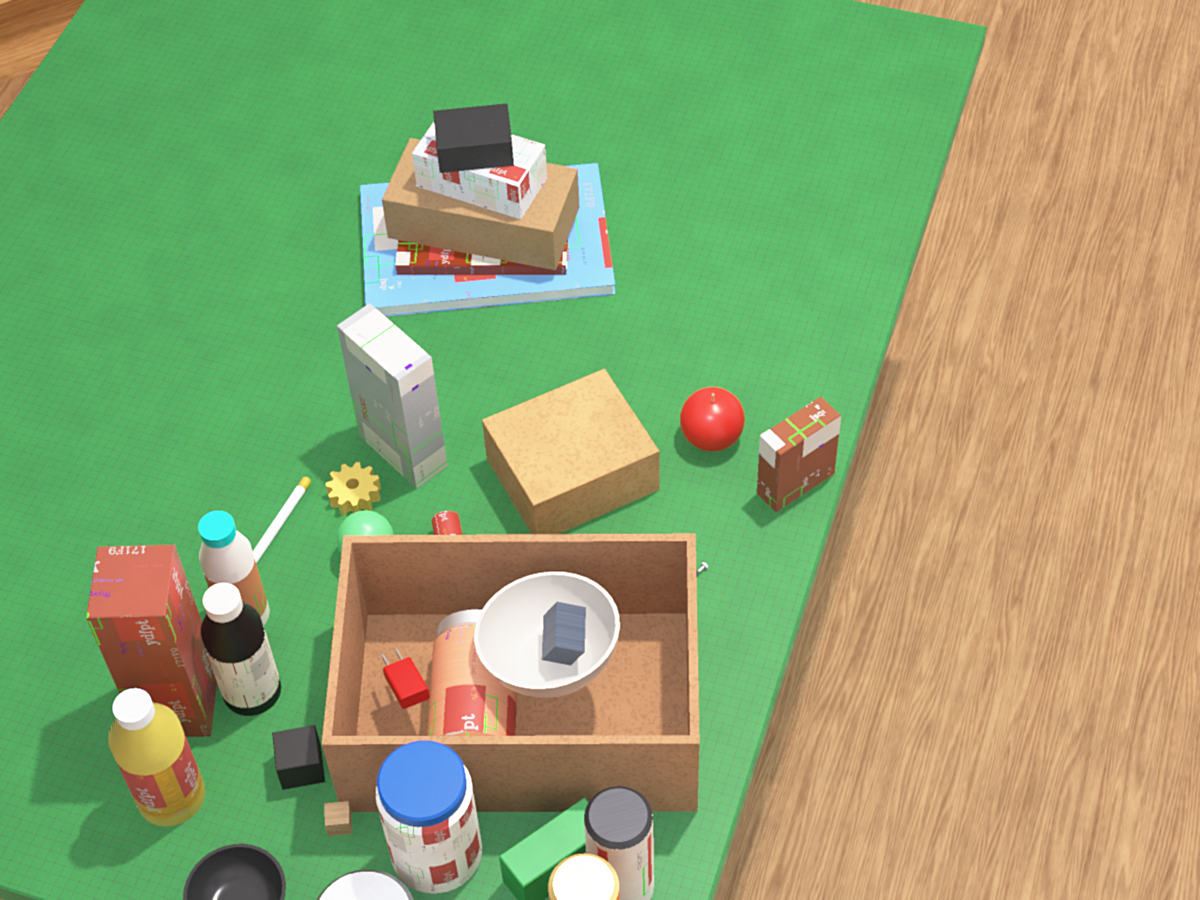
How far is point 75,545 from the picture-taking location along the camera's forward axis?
187.2 centimetres

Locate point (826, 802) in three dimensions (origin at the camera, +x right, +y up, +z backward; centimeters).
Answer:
(27.4, -42.6, -244.4)

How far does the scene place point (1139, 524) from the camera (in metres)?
2.67

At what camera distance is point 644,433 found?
1.85 metres

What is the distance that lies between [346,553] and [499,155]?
1.483 feet

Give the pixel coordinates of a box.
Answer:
[393,395]

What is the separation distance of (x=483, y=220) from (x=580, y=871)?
28.40 inches

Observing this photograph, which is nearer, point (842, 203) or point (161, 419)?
point (161, 419)

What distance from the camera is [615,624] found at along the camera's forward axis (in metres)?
1.68

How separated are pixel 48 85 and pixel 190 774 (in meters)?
0.92

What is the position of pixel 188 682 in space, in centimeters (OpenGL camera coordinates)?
(-34.1, -19.2, -167.3)

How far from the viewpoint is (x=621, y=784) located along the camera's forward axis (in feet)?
5.44

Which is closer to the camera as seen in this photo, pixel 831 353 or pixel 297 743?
pixel 297 743

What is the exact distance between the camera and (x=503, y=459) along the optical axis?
1850 mm

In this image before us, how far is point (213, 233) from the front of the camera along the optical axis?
6.890 feet

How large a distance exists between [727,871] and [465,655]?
0.81m

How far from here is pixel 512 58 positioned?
2.24 metres

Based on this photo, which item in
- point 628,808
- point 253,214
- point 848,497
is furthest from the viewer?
point 848,497
